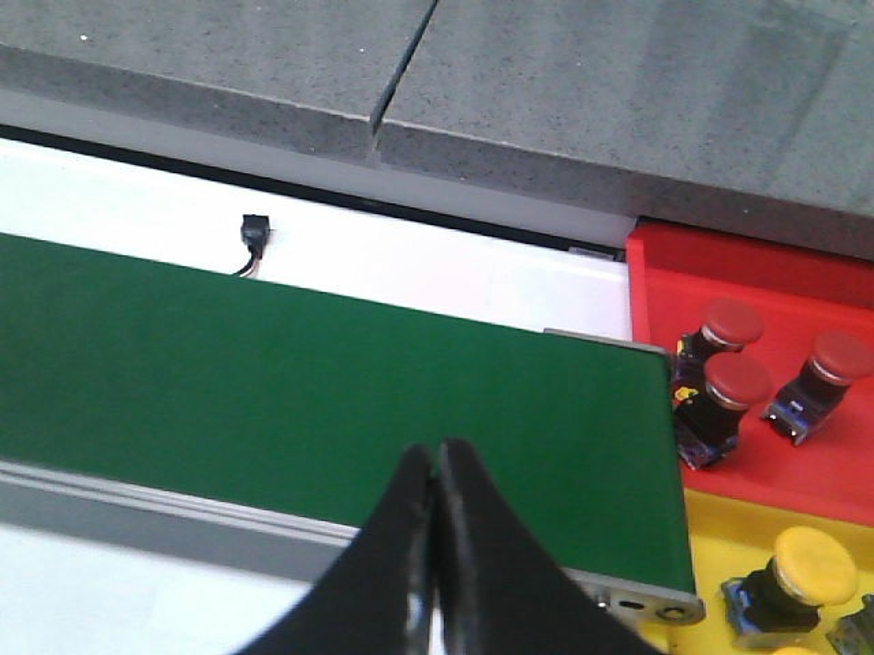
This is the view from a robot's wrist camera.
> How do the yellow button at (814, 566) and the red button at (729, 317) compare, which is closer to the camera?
The yellow button, I think.
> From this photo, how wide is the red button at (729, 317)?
It's about 3.5 cm across.
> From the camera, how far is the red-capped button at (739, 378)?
The red-capped button at (739, 378) sits about 39.1 cm away.
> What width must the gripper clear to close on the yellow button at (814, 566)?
About 3.5 cm across.
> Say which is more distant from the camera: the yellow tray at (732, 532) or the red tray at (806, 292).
The red tray, by depth.
